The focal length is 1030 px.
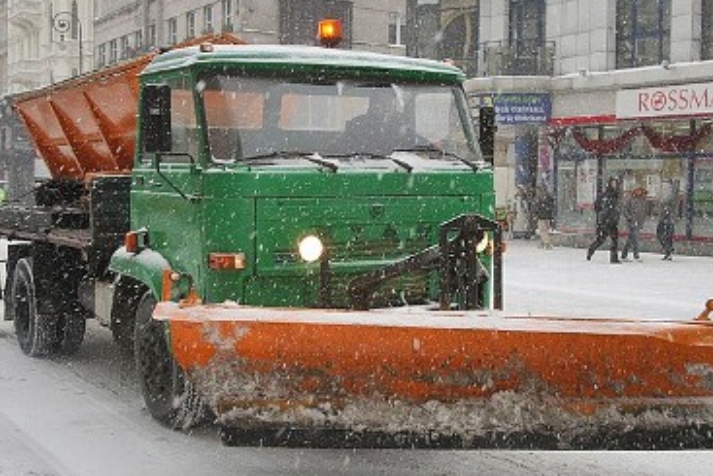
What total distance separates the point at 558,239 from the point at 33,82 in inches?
1939

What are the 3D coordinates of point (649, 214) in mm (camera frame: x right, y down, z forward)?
(7610, -603, 26464)

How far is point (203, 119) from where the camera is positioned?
6506mm

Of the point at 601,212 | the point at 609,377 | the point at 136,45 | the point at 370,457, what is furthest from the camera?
the point at 136,45

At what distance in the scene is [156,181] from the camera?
7119mm

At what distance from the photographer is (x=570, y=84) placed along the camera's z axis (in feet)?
94.8

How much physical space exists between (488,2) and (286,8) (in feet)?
56.3

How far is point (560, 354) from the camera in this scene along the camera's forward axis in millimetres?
5041

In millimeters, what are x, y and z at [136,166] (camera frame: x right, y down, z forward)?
(-1615, -528, 7617)

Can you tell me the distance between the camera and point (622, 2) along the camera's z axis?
28.1m

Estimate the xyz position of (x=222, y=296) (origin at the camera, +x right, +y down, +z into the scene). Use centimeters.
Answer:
(-80, 35, 616)

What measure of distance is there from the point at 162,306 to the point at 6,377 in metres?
4.02

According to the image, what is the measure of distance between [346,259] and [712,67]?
20.6 metres

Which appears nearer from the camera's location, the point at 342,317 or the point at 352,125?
the point at 342,317

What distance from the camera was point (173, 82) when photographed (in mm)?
6891

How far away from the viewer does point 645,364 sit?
500cm

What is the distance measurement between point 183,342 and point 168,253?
5.95 feet

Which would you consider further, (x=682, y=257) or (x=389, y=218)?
(x=682, y=257)

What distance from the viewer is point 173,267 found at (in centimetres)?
673

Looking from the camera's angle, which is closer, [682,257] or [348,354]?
[348,354]

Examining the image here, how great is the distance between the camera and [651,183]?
26719 millimetres

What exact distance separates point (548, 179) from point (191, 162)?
25.1m

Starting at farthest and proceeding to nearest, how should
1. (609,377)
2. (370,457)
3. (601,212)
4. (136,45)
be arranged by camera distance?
1. (136,45)
2. (601,212)
3. (370,457)
4. (609,377)
